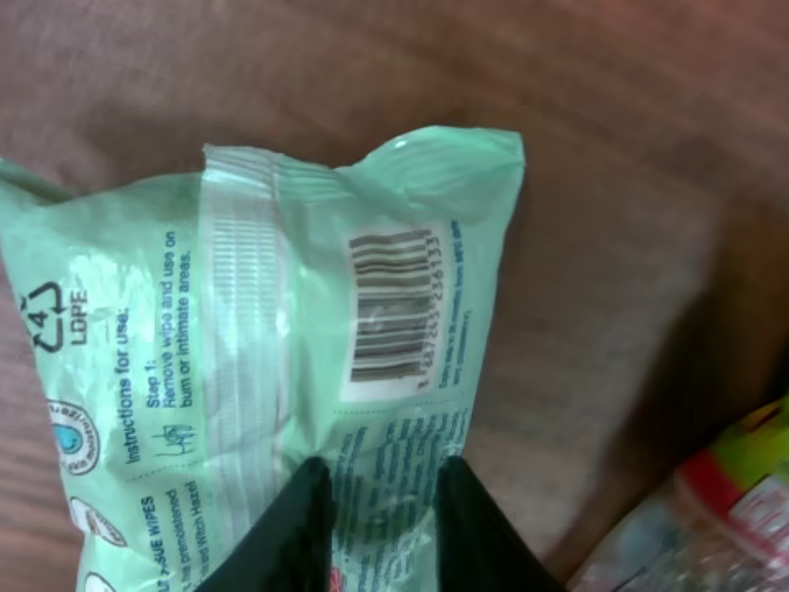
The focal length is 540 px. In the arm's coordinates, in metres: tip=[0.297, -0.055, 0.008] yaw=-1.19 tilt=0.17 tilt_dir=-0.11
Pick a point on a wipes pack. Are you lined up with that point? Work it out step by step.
Wipes pack: pixel (222, 329)
Where the gripper would land: (379, 486)
Error right in the image ≈ -0.024 m
Error up in the image ≈ 0.032 m
Image right, in the arm's axes = (cos(yaw), sin(yaw)) = (cos(-1.19), sin(-1.19)) = (0.372, -0.928)
Image up, in the arm's axes = (-sin(yaw), cos(yaw)) = (0.928, 0.372)
Move = error right * image right + error up * image up = -0.024 * (0.372, -0.928) + 0.032 * (0.928, 0.372) = (0.021, 0.034) m
Target = tip + move = (0.297, -0.055) + (0.021, 0.034) = (0.318, -0.021) m
Length of the move = sqrt(0.021^2 + 0.034^2) = 0.040 m
Lined up (within 0.02 m)? 0.040 >= 0.02, so no
